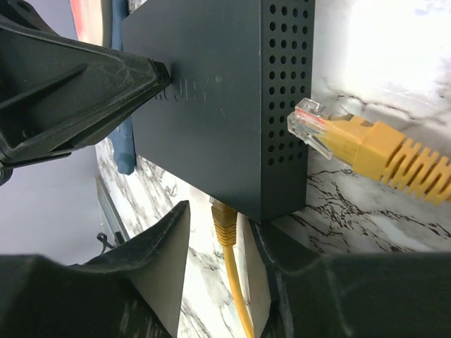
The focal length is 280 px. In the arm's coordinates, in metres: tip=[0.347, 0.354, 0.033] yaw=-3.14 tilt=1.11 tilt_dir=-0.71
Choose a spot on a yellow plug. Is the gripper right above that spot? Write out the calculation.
Yellow plug: at (224, 217)
Spot straight below the gripper: (216, 207)
Gap right in the image ≈ 0.007 m
Gap up in the image ≈ -0.004 m
Image right, in the arm's axes = (cos(yaw), sin(yaw)) = (cos(-3.14), sin(-3.14)) = (-1.000, -0.002)
Image up, in the arm's axes = (-sin(yaw), cos(yaw)) = (0.002, -1.000)
Move = gap right * image right + gap up * image up = 0.007 * (-1.000, -0.002) + (-0.004) * (0.002, -1.000) = (-0.007, 0.004) m
Target = tip + move = (0.347, 0.354) + (-0.007, 0.004) = (0.340, 0.358) m
Distance to move = sqrt((-0.007)^2 + 0.004^2) = 0.008 m
Lined up (within 0.02 m)? 0.008 < 0.02, so yes
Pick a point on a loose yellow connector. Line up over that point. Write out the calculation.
Loose yellow connector: at (313, 130)
Spot straight below the gripper: (216, 207)
Gap right in the image ≈ 0.068 m
Gap up in the image ≈ 0.047 m
Image right, in the arm's axes = (cos(yaw), sin(yaw)) = (cos(-3.14), sin(-3.14)) = (-1.000, -0.002)
Image up, in the arm's axes = (-sin(yaw), cos(yaw)) = (0.002, -1.000)
Move = gap right * image right + gap up * image up = 0.068 * (-1.000, -0.002) + 0.047 * (0.002, -1.000) = (-0.068, -0.047) m
Target = tip + move = (0.347, 0.354) + (-0.068, -0.047) = (0.279, 0.307) m
Distance to move = sqrt((-0.068)^2 + (-0.047)^2) = 0.083 m
Lined up before the move (within 0.02 m)? 0.083 >= 0.02, so no
